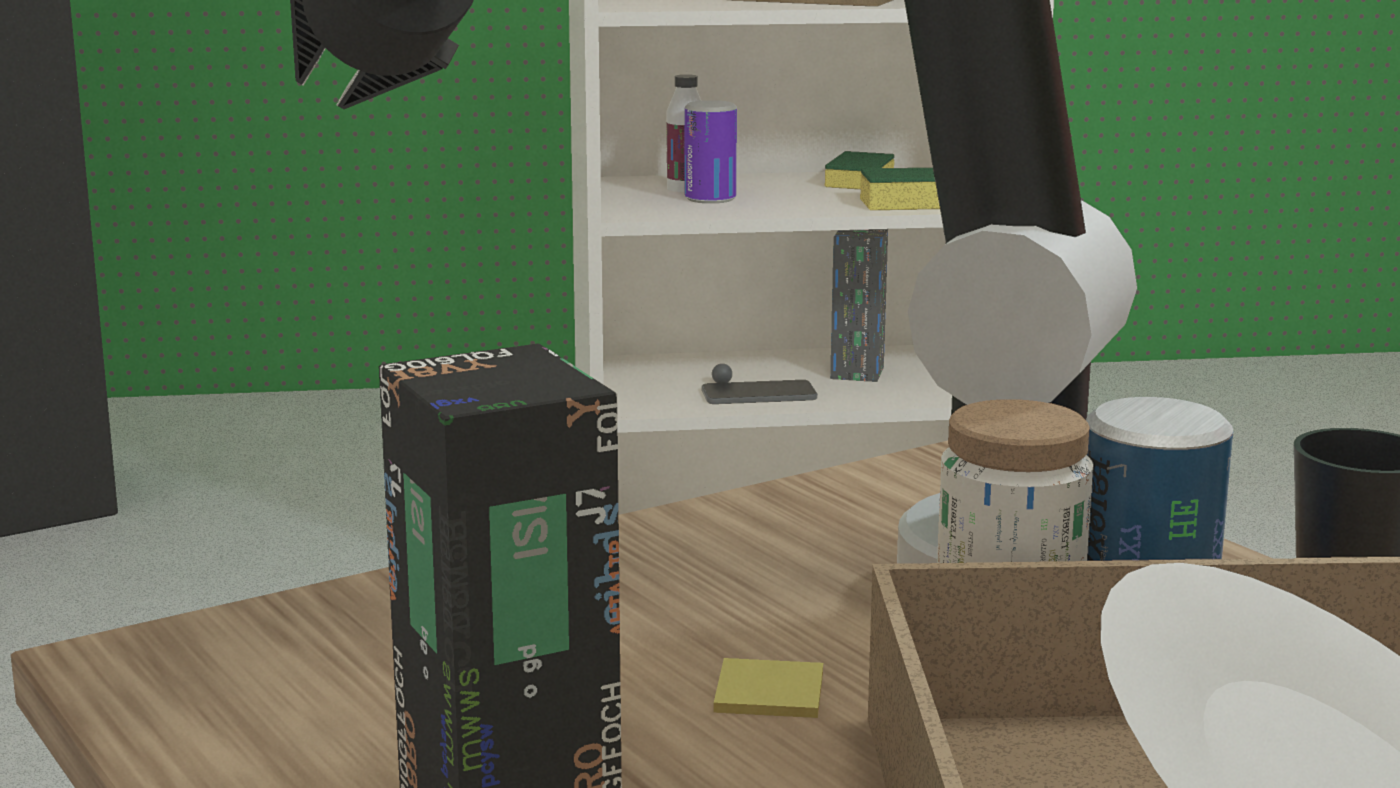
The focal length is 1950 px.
Input: What is the distance between the camera and the spot at [736, 404], in meters? Tell me briefly.
Output: Somewhere near 2.50 m.
Input: In this picture, how far from the camera is the spot at [1151, 224], in meters? Tell me briefly.
Output: 3.55 m.
Input: For this image, determine the depth of the tile located at [769, 688]. (in meters) Tell me briefly.
Output: Close to 0.89 m.
Input: Depth check: is the spot at [375, 489] in front of the spot at [983, 639] from the camera's point of view?
Output: no
